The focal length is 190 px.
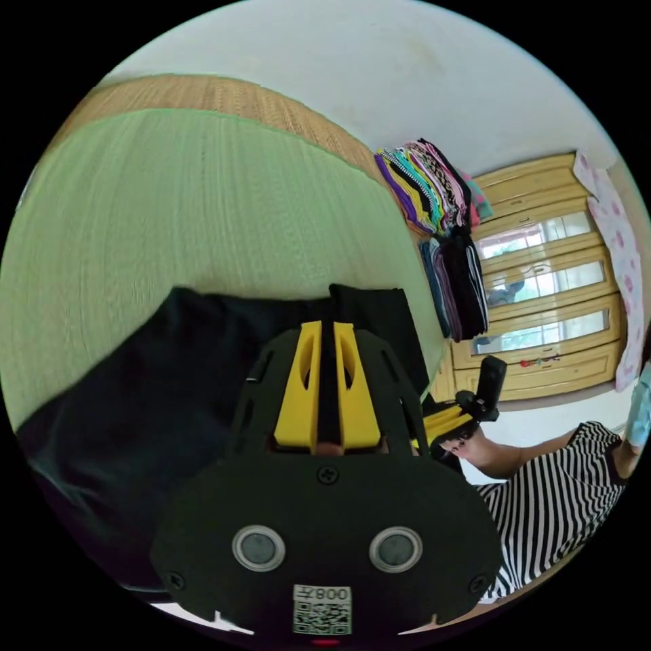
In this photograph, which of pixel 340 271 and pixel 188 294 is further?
pixel 340 271

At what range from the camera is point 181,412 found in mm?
137

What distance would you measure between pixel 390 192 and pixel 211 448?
97.9cm

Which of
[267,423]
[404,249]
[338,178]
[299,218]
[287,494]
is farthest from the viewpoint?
[404,249]

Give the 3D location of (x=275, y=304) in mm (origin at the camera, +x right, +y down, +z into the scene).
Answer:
(-64, -34, 224)

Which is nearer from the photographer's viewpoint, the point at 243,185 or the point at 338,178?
the point at 243,185

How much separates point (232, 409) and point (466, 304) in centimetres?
90.2

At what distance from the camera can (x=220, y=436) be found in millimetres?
158

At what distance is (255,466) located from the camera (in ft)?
0.156

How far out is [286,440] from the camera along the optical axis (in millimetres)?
61

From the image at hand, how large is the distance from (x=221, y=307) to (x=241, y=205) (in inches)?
6.35

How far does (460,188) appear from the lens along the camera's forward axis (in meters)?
0.536

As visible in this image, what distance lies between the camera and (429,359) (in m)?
0.618

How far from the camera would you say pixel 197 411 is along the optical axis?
148 millimetres

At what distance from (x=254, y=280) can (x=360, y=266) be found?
0.819ft

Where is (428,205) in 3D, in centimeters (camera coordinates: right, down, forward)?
(42.1, -53.2, 63.5)

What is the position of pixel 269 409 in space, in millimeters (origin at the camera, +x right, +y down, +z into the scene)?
(-24, 31, 71)

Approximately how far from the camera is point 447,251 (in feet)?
2.194

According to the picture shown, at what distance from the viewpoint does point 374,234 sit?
0.476 m

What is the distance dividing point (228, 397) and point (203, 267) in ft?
0.480

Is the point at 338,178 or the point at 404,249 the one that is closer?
the point at 338,178

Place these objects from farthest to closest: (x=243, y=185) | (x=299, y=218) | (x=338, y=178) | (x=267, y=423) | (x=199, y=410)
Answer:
(x=338, y=178)
(x=299, y=218)
(x=243, y=185)
(x=199, y=410)
(x=267, y=423)

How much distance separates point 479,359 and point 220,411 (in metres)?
1.945
